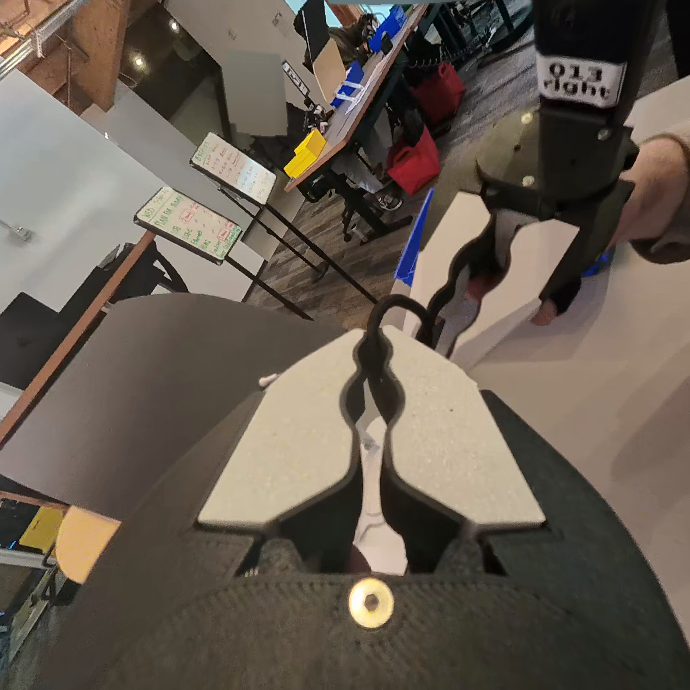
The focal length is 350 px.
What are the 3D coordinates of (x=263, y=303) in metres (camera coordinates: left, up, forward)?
(0.909, 0.465, 4.245)

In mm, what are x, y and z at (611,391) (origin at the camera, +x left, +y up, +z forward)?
(-281, -50, 343)

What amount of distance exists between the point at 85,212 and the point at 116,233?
1.004 ft

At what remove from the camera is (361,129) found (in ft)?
7.516

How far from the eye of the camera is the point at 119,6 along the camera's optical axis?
15.497 ft

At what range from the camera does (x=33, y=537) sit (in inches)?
142.24

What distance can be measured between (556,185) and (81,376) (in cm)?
61.5

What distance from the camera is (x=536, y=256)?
0.543ft

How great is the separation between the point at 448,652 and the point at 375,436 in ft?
1.773

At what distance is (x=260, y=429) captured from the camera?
83 millimetres

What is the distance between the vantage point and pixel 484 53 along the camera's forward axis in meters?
3.273

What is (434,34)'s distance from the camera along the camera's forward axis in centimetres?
394.0

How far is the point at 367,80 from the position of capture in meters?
2.588

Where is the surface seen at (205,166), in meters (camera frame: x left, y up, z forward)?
(0.562, 0.730, 1.546)

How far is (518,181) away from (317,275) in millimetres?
3259

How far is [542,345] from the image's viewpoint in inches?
16.98

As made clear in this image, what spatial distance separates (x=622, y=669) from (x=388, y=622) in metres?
0.029
